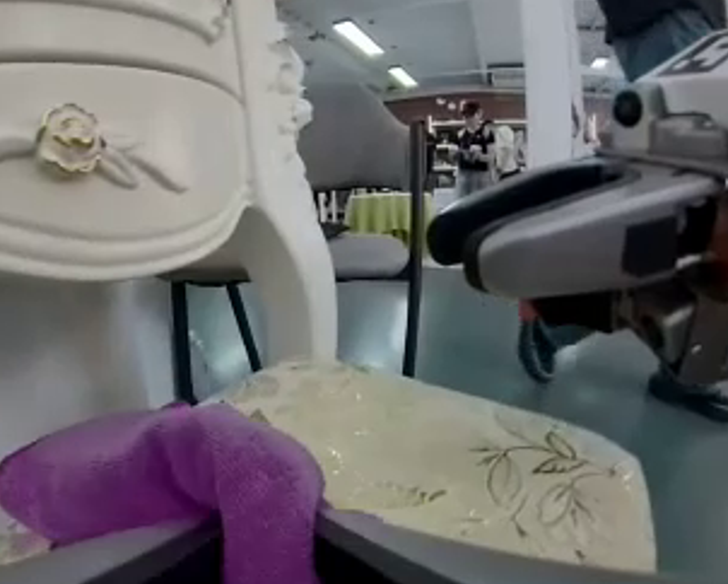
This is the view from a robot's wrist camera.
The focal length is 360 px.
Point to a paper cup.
not in frame
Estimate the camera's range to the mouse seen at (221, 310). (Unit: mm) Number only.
not in view
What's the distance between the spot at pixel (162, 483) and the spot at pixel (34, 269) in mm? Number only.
94
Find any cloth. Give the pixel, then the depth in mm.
(194, 476), 89 mm
